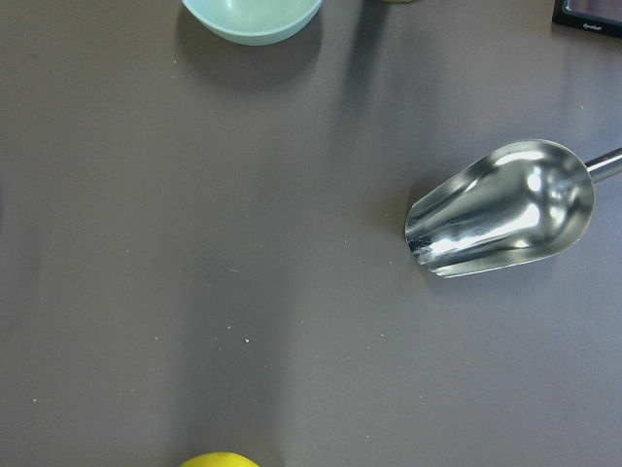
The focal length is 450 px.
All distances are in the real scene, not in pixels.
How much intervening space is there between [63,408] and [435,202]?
0.373 metres

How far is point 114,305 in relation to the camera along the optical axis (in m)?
0.402

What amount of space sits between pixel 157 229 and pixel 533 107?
0.359 m

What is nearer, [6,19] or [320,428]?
[320,428]

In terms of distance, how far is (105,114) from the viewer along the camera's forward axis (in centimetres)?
41.6

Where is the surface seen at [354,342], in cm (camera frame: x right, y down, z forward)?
(3.7, 9.8, 39.6)

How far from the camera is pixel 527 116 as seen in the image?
40.9 centimetres

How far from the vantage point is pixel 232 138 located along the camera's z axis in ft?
1.352

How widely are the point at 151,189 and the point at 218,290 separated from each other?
0.111m

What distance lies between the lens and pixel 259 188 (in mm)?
408

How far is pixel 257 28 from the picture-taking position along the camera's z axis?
41.5 centimetres

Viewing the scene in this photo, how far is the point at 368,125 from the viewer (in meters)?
0.411

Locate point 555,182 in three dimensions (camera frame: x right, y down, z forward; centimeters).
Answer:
(20.3, -4.1, 37.5)

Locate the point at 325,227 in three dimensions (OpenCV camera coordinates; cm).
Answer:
(1.2, -0.4, 40.4)

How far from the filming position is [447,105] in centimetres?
41.1

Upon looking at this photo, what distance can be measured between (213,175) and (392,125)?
16.9 cm

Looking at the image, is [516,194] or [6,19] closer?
[516,194]

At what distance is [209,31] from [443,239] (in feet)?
0.945

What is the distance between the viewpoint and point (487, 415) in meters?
0.389

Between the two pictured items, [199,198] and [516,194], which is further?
[199,198]

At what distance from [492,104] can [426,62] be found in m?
0.072
